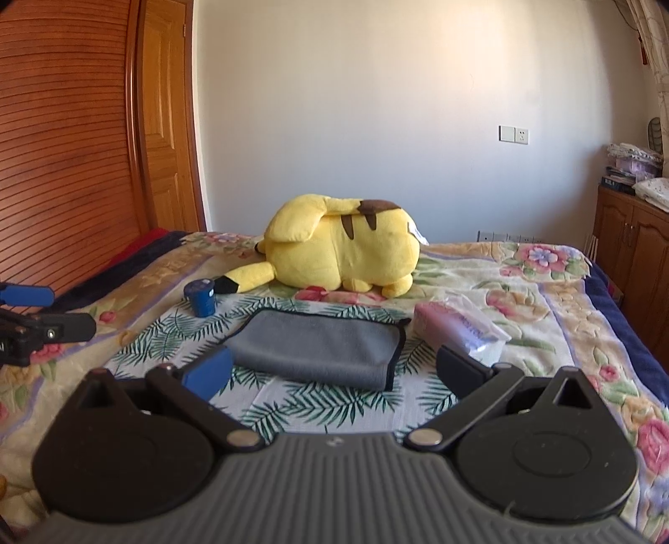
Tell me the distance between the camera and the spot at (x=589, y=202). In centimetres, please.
129 cm
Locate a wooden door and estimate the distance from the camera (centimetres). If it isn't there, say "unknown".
(x=164, y=125), 147 cm
